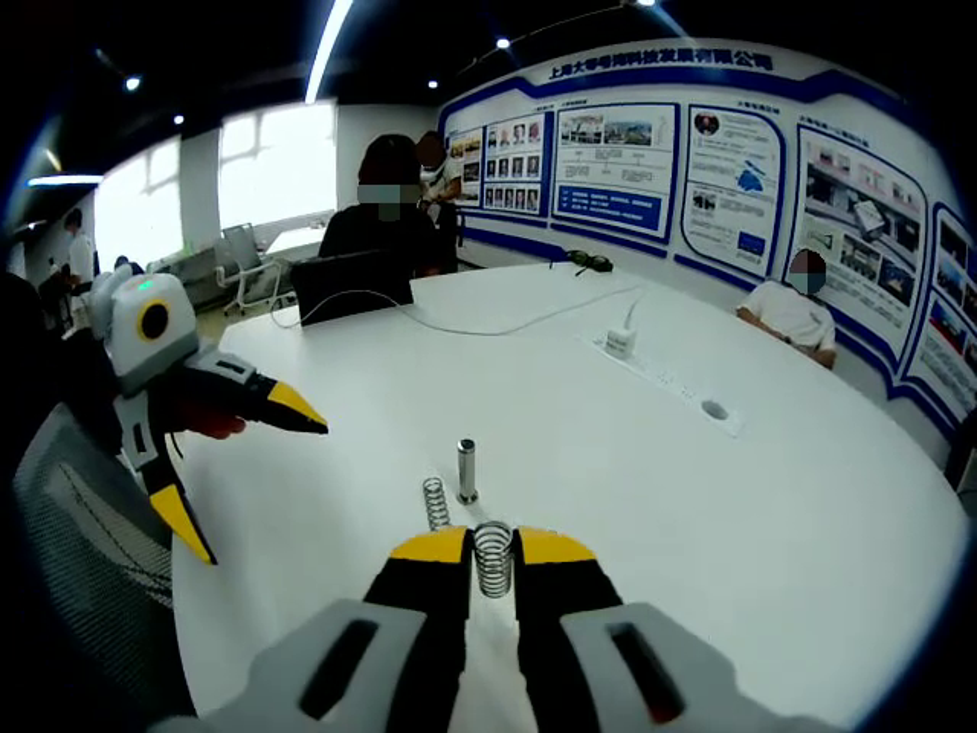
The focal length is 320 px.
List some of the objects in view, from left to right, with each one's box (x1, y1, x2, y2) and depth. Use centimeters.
1. black laptop: [290, 250, 414, 327], 51.5 cm
2. silver metal pin: [458, 438, 478, 505], 20.9 cm
3. black sunglasses: [566, 250, 614, 276], 97.2 cm
4. white power strip: [580, 336, 743, 438], 35.0 cm
5. white power adapter: [605, 298, 641, 360], 43.4 cm

